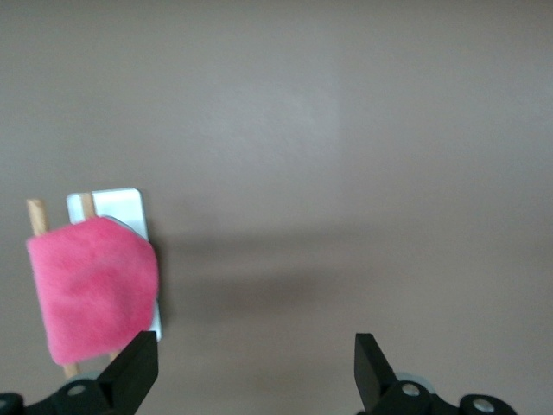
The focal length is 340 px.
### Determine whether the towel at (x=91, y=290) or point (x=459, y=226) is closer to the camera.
towel at (x=91, y=290)

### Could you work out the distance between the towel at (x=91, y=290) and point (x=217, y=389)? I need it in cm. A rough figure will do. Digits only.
27

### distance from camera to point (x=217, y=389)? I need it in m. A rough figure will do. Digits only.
0.54

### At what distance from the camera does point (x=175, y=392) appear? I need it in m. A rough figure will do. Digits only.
0.54

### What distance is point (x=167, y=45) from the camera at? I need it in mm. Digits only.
482

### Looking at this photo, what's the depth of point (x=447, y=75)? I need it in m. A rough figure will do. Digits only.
0.50

